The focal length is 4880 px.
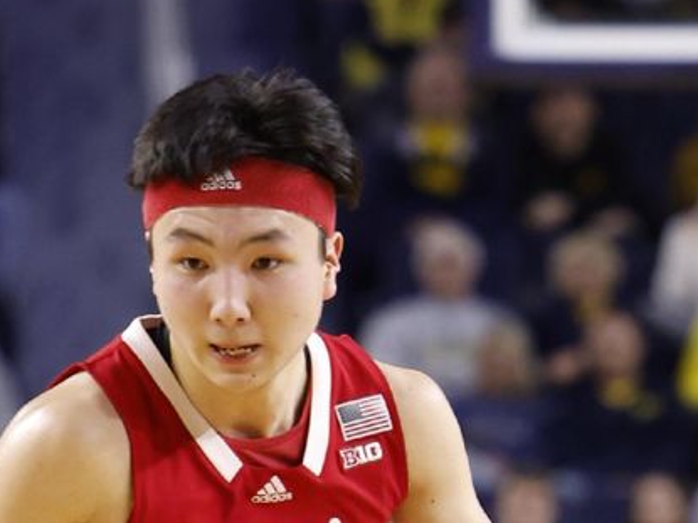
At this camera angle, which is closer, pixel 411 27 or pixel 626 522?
pixel 626 522

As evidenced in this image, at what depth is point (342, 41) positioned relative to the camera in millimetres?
20850

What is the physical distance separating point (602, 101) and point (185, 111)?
12.5 meters

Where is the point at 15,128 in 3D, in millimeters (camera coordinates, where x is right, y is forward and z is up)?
(-1382, 20284, 551)

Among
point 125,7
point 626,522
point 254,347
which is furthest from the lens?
point 125,7

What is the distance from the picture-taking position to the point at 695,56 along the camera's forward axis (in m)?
13.4

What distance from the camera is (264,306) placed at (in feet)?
24.1

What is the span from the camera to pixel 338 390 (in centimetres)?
802

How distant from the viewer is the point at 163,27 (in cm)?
2029

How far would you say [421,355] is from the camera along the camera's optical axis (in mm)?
18199

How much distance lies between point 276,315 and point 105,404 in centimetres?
32

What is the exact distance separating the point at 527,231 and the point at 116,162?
5.88 ft

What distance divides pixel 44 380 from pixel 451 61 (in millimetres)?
2132

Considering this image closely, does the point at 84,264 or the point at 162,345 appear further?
the point at 84,264

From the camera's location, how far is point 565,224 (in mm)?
19129

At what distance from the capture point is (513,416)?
702 inches

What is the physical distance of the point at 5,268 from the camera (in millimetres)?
19648

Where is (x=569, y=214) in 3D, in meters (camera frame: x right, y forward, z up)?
(0.87, 19.22, 0.19)

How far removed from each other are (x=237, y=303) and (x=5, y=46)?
13285 millimetres

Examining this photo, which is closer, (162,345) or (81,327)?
(162,345)

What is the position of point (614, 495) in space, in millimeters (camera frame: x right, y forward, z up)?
(939, 17234, -826)

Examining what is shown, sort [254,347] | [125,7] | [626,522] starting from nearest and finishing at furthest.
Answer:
[254,347]
[626,522]
[125,7]

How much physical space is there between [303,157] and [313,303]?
0.23 metres
